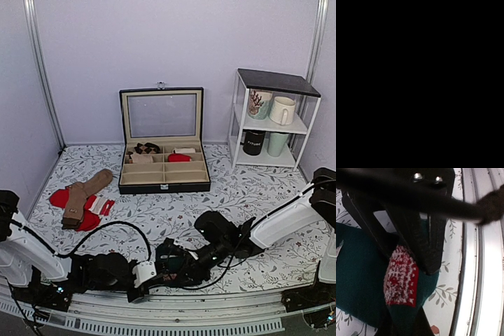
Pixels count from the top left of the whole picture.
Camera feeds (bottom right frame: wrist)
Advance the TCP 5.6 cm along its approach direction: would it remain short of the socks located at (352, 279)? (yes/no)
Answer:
No.
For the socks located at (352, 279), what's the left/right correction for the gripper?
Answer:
0.050 m left.
